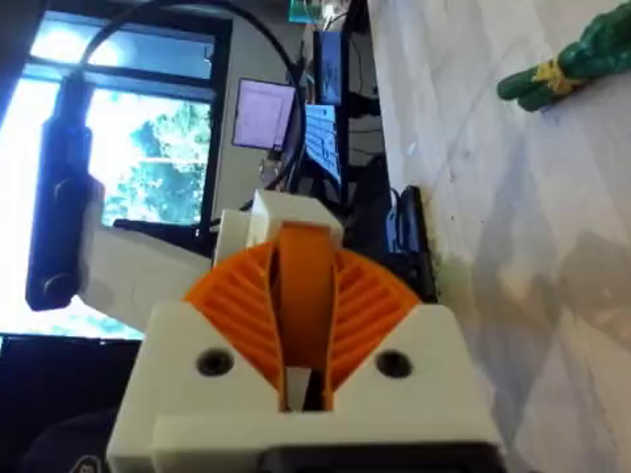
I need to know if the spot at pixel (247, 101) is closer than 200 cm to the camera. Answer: Yep.
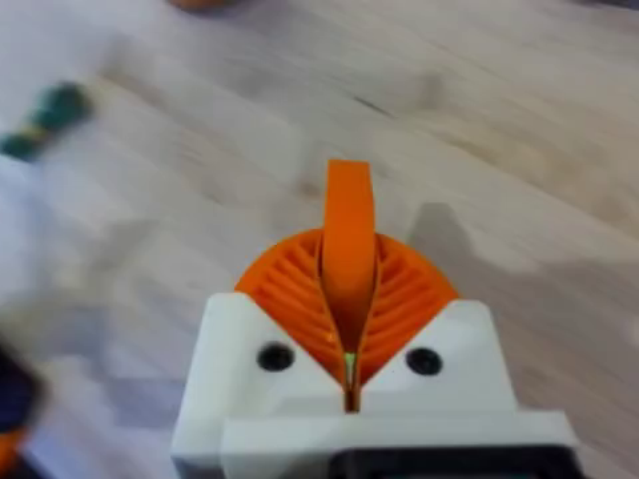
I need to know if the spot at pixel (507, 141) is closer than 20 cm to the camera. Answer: Nope.
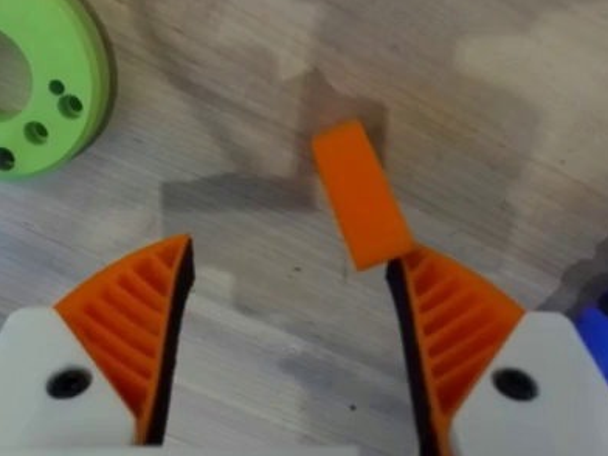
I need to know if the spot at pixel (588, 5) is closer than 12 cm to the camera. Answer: Nope.
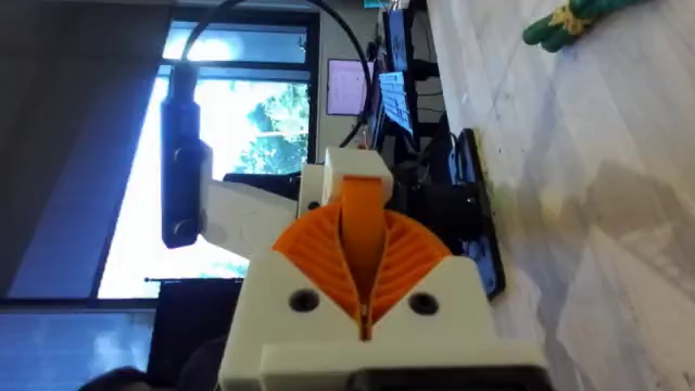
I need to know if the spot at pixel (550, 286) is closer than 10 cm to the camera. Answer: Nope.
